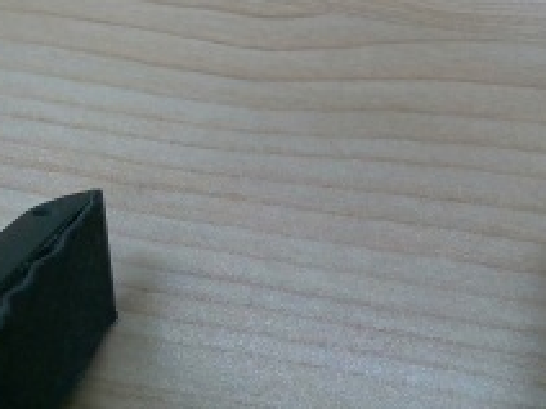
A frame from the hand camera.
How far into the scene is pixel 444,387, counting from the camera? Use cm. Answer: 9.2 centimetres or so.
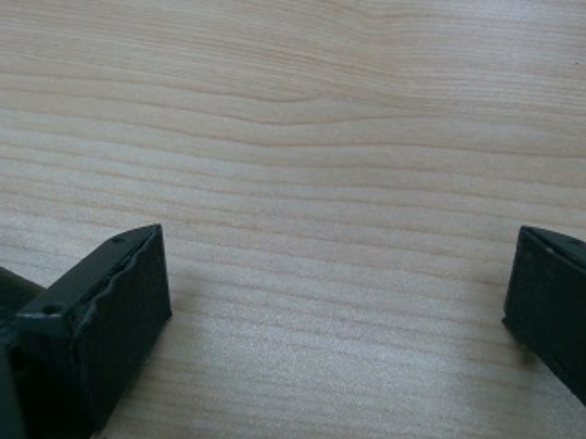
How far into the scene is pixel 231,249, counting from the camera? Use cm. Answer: 10.7 centimetres or so.
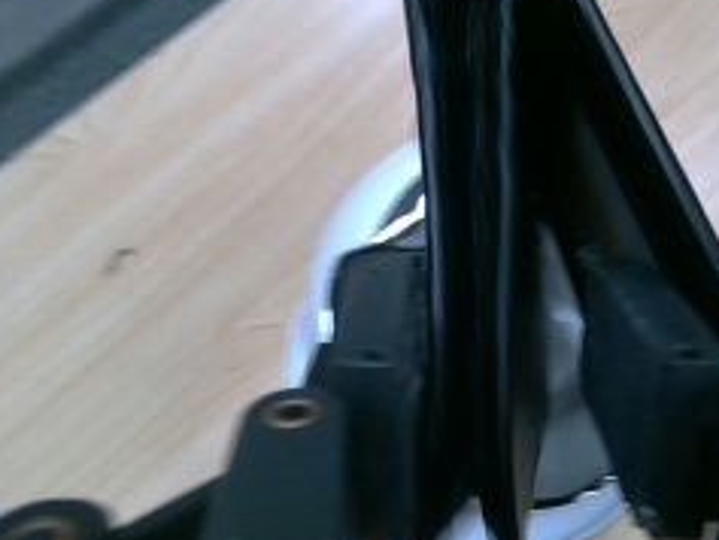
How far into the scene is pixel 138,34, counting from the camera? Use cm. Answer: 129.3 centimetres or so.
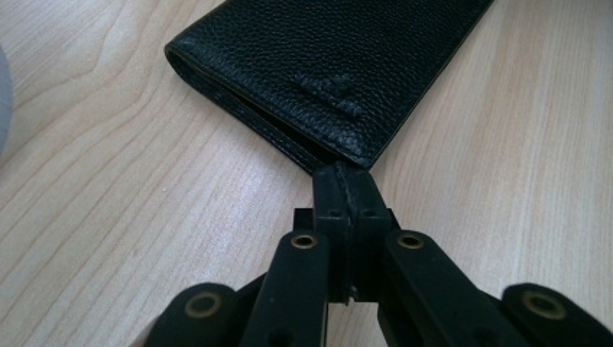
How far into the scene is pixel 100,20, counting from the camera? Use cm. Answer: 14.1 centimetres or so.
